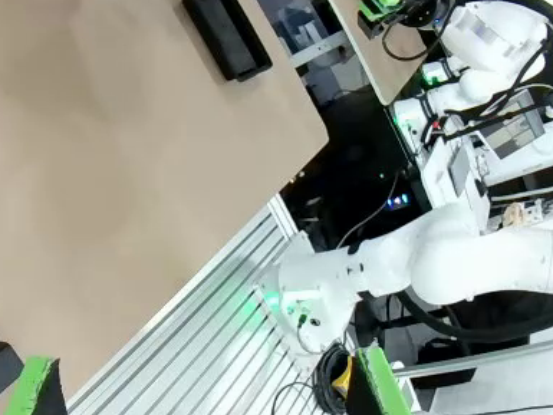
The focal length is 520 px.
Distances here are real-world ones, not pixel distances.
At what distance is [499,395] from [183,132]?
3.455 m

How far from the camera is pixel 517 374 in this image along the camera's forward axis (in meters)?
3.425

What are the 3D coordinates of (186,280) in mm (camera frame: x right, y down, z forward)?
(-115, 94, 656)

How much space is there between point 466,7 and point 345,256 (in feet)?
1.731

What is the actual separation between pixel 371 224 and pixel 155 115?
214.3 centimetres

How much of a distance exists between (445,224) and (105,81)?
60.1cm

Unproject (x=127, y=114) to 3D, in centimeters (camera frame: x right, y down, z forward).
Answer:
(-19.4, -12.4, 65.6)

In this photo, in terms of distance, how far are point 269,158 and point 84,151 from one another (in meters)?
0.385

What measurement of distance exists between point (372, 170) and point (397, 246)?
1207 mm

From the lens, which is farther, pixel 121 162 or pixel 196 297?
pixel 196 297

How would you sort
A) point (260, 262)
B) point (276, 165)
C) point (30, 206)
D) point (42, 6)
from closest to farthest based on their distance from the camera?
1. point (30, 206)
2. point (42, 6)
3. point (276, 165)
4. point (260, 262)

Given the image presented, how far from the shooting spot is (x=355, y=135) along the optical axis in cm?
211.3

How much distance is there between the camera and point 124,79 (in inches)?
26.28

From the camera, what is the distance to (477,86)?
1849mm

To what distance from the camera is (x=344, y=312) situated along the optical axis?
1055 millimetres

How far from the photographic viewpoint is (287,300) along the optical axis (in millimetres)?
1028

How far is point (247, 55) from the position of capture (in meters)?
0.933

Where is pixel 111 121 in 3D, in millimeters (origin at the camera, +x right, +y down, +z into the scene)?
(-206, -110, 628)

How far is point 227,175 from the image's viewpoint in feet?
2.595

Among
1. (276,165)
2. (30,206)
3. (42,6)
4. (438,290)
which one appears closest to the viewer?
(30,206)

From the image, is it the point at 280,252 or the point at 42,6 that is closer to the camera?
the point at 42,6

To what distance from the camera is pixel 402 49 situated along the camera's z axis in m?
2.410

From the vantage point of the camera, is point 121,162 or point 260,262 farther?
point 260,262
